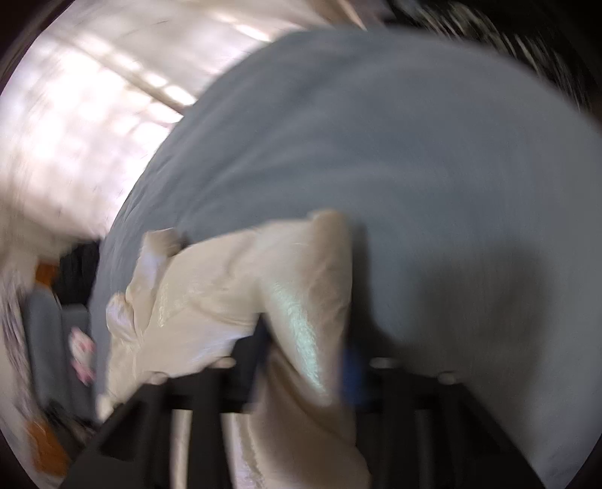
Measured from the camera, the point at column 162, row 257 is 23.8 centimeters away.
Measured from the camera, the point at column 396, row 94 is 17.5 centimeters away.
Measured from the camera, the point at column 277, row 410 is 8.5 centimeters away.
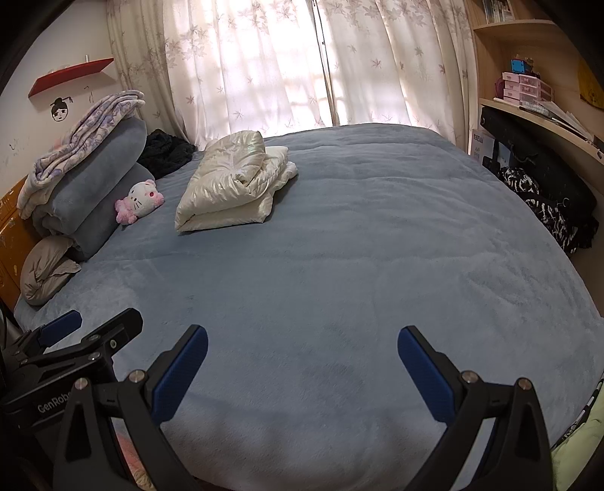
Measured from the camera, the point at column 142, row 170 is 95.3 centimeters away.
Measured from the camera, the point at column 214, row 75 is 106.6 centimeters away.
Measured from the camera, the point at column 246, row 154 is 58.3 centimeters away.
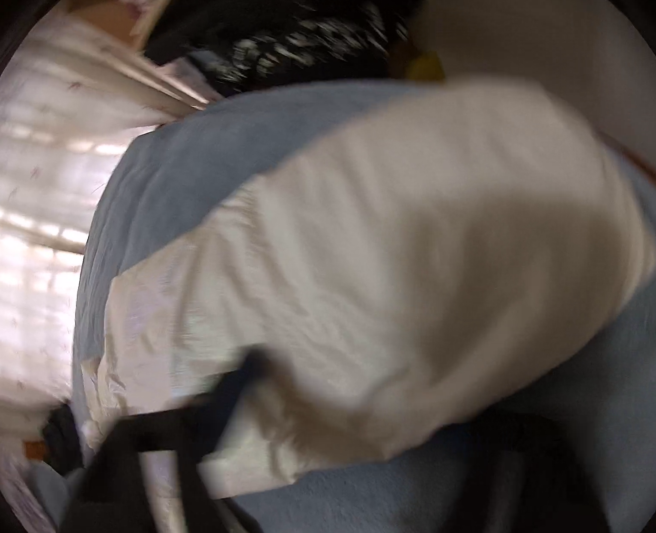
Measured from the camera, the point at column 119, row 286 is 17.5 centimeters away.
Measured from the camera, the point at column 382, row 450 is 8.7 centimeters away.
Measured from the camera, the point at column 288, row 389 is 10.1 centimeters away.
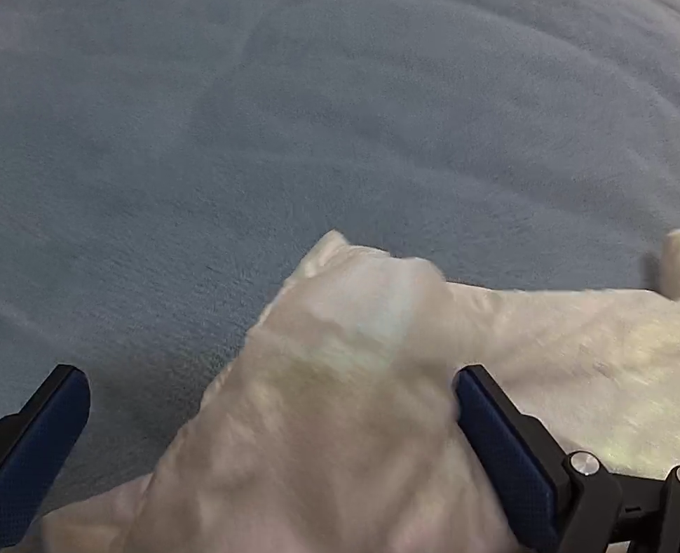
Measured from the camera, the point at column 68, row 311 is 14.0 centimeters away.
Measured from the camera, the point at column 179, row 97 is 20.0 centimeters away.
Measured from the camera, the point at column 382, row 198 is 17.8 centimeters away.
